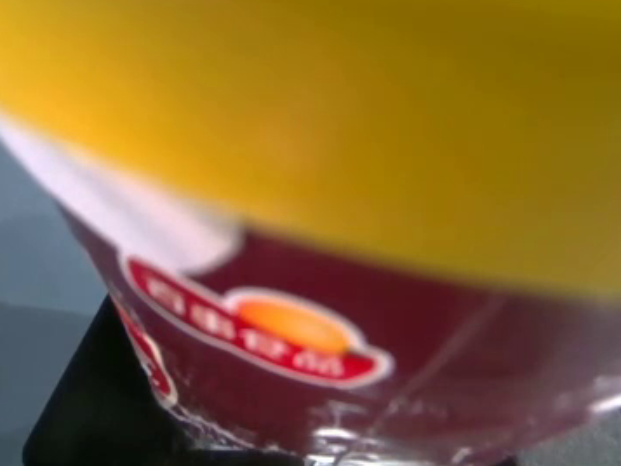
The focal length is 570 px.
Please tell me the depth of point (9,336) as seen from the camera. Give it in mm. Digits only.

251

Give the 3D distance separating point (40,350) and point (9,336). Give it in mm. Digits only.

16

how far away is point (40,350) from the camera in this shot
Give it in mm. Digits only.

253

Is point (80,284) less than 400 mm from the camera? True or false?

True.

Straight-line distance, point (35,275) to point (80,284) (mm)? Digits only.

22

